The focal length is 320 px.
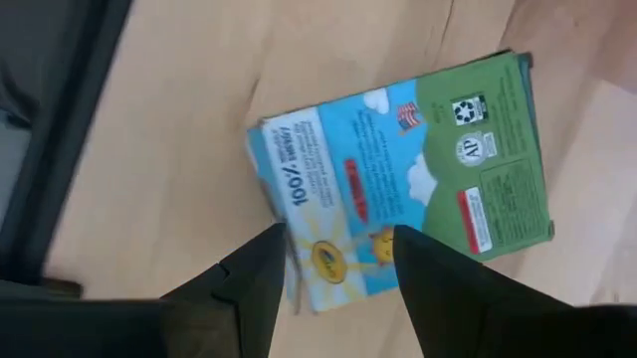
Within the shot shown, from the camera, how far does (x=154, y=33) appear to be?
13.0cm

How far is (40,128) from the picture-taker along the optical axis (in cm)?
12.9

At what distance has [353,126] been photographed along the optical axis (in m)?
0.113

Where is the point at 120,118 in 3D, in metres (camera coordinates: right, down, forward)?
(-0.079, -0.026, 0.132)

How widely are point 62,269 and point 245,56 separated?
11.8cm

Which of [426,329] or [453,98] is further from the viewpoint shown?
[453,98]

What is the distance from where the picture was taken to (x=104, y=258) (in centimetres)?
13.5

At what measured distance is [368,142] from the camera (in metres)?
0.114

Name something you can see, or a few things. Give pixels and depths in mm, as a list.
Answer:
- green-blue packet [418,169]: 116 mm

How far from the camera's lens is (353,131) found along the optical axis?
113mm

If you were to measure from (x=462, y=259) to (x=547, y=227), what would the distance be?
68 millimetres

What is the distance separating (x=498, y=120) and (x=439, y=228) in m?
0.045

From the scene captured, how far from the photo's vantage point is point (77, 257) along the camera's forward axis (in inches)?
5.29

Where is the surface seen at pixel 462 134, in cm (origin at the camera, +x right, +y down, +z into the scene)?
(5.4, -1.7, 11.6)

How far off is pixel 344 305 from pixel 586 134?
0.454ft

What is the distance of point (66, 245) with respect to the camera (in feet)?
0.438

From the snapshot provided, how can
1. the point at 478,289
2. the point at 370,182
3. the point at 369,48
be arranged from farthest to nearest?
the point at 369,48, the point at 370,182, the point at 478,289

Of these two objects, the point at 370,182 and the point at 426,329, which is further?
the point at 370,182
